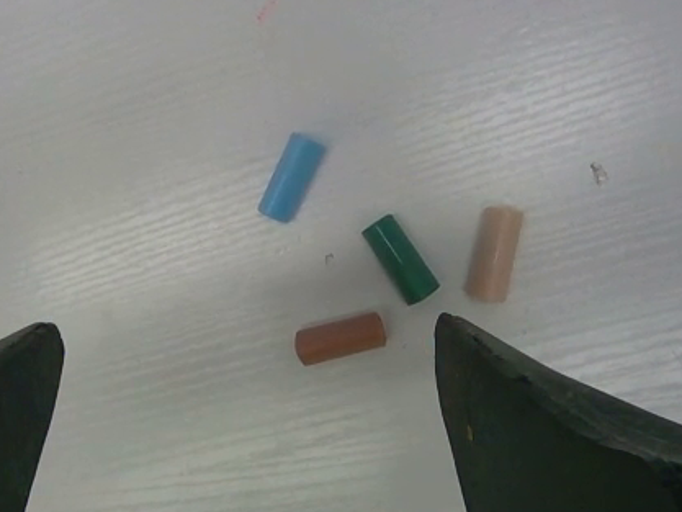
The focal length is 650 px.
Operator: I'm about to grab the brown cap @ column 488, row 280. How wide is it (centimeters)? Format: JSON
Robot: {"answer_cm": 1.3}
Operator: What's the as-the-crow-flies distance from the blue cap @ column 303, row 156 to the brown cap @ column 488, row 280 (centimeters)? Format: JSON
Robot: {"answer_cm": 7.4}
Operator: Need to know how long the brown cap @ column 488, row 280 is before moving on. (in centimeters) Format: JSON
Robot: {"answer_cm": 3.1}
